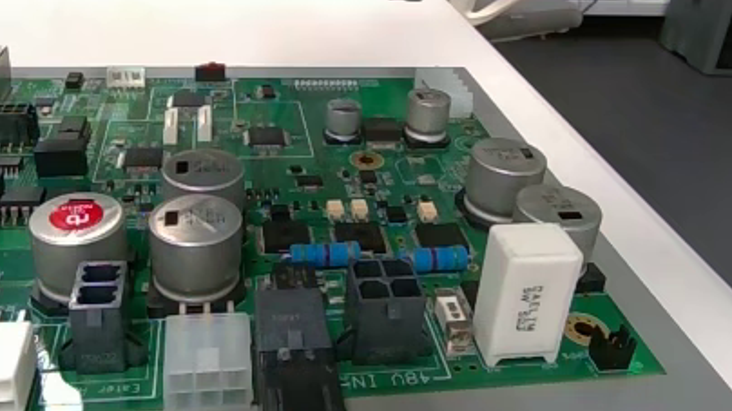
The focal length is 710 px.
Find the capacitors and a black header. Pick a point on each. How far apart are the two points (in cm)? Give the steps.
Capacitors: at (191, 239), depth ≈ 13.3 cm
Black header: at (292, 314), depth ≈ 12.2 cm
Gap in the image plane ≈ 2.2 cm
Depth gap = 13.3 - 12.2 = 1.1 cm
Distance = √(gap in the image plane² + depth gap²) = √(2.2² + 1.1²) = 2.5 cm
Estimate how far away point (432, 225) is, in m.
0.168
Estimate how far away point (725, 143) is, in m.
2.425
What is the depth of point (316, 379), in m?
0.112
